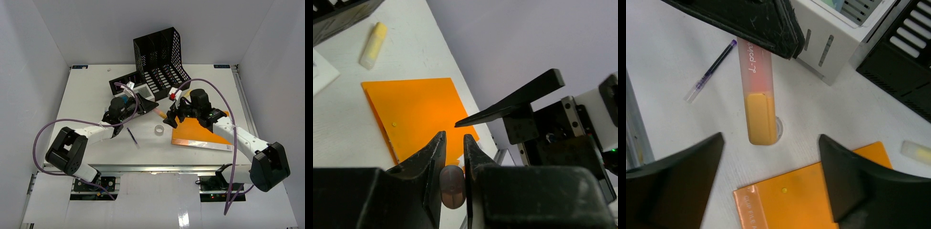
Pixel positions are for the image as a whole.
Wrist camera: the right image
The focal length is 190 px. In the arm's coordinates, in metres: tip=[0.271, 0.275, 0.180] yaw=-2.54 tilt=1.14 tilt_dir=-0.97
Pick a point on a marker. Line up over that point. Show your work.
Marker: at (757, 95)
Spot straight below the gripper: (770, 137)
Error right in the picture: about -0.009 m
Error up in the picture: about 0.028 m
Picture right, in the arm's axes = (cos(yaw), sin(yaw)) = (cos(-2.54), sin(-2.54)) = (-0.824, -0.566)
Picture up, in the arm's axes = (-sin(yaw), cos(yaw)) = (0.566, -0.824)
Move = error right * picture right + error up * picture up = -0.009 * (-0.824, -0.566) + 0.028 * (0.566, -0.824) = (0.023, -0.018) m
Goal = tip + move = (0.271, 0.275) + (0.023, -0.018) = (0.294, 0.257) m
Length of the move = sqrt(0.023^2 + (-0.018)^2) = 0.029 m
Lined up before moving (within 0.02 m)? 0.029 >= 0.02, so no
